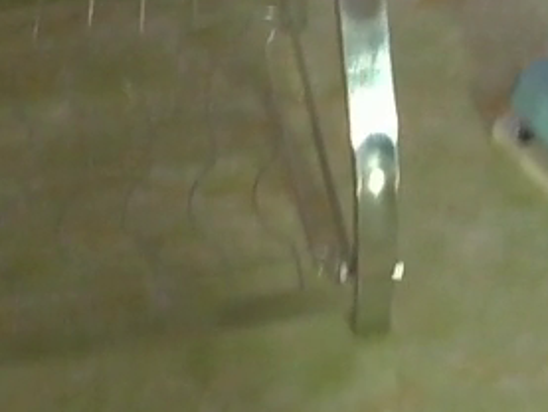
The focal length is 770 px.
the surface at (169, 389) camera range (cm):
42.9
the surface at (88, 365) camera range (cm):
44.1
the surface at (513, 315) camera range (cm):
43.7
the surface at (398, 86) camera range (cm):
55.0
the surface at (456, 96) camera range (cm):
54.1
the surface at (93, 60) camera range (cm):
58.8
